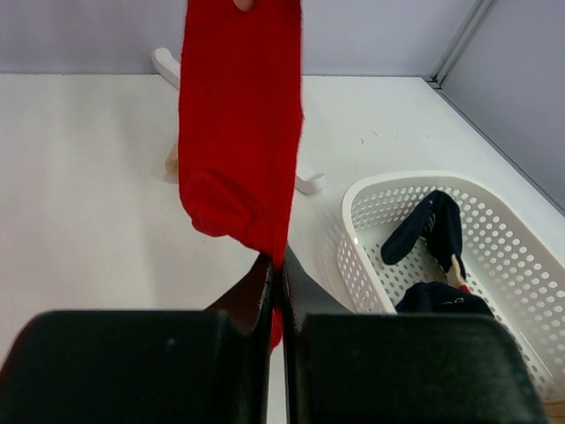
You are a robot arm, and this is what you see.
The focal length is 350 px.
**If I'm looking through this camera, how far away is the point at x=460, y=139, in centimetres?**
67.0 centimetres

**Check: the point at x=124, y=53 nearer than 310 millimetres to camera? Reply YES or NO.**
NO

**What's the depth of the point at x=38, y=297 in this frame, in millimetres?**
309 millimetres

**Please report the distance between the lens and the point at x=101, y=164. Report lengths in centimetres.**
42.3 centimetres

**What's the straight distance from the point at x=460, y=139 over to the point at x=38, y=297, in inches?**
27.8 inches

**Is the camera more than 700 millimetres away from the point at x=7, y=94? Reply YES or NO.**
NO

